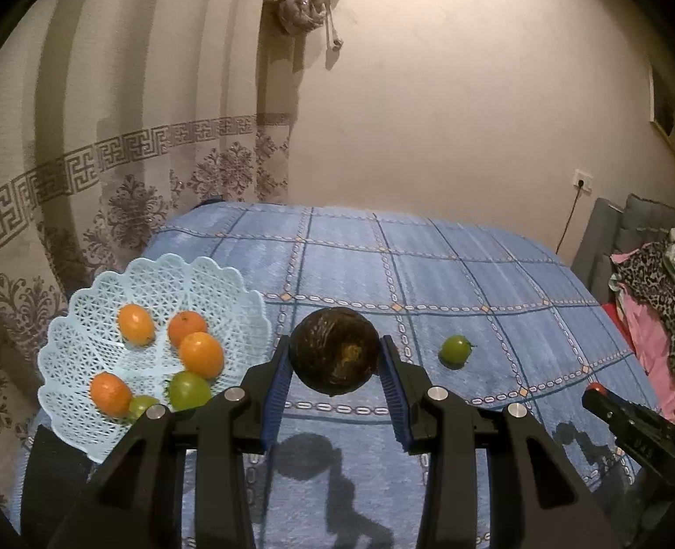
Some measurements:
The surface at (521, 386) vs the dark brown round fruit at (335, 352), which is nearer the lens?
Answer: The dark brown round fruit at (335, 352)
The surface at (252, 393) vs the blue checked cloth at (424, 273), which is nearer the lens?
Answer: The surface at (252, 393)
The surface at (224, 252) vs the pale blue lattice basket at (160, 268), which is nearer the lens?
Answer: The pale blue lattice basket at (160, 268)
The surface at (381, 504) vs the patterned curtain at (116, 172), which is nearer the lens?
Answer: The surface at (381, 504)
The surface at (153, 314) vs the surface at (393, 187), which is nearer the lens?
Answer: The surface at (153, 314)
